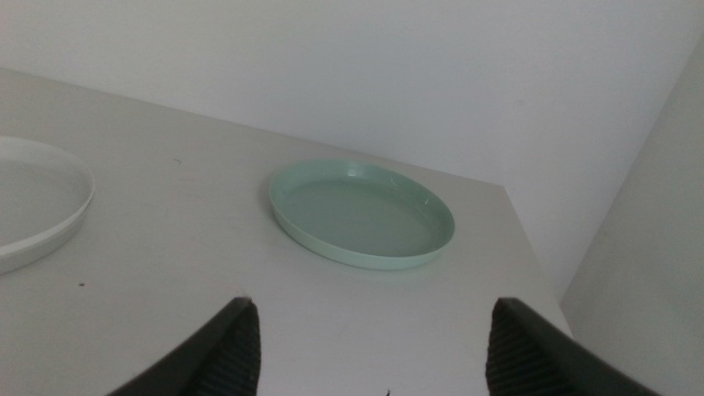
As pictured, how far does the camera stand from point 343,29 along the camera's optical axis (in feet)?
1.922

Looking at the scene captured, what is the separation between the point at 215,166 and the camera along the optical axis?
534 mm

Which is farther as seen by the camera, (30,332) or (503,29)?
(503,29)

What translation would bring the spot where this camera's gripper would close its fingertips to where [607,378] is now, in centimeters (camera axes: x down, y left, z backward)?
(-0.3, -3.5, 3.8)

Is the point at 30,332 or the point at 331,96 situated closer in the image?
the point at 30,332

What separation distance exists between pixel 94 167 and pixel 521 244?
1.435 ft

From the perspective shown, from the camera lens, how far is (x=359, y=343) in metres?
0.345

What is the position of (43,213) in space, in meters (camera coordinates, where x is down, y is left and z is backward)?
(0.011, 0.238, -0.395)

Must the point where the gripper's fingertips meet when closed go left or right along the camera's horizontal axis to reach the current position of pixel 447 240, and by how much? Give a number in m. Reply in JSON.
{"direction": "right", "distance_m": 0.089}

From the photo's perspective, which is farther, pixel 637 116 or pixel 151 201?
pixel 637 116

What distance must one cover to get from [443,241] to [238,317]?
390 mm

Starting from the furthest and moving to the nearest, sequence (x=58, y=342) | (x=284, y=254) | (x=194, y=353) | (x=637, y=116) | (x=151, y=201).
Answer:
(x=637, y=116)
(x=151, y=201)
(x=284, y=254)
(x=58, y=342)
(x=194, y=353)

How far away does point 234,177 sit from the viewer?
1.710ft

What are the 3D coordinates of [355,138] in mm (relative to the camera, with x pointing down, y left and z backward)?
(-82, -15, -652)

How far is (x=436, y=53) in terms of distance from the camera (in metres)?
0.593

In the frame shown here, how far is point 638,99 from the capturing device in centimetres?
60.4

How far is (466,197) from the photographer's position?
607mm

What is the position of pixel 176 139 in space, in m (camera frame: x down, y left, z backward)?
(-0.071, 0.193, -0.574)

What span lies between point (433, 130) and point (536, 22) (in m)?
0.168

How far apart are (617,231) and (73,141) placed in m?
0.659

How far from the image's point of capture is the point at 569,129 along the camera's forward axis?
2.055ft

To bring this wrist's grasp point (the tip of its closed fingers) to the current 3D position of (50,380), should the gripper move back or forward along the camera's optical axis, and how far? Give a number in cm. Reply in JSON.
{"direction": "forward", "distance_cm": 15.2}

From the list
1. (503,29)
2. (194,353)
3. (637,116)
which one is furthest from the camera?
(637,116)

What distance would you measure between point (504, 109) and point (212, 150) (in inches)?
14.08

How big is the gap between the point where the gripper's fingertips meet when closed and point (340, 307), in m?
0.260

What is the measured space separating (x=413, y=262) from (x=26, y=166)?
35.1 cm

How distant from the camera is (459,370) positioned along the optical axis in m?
0.341
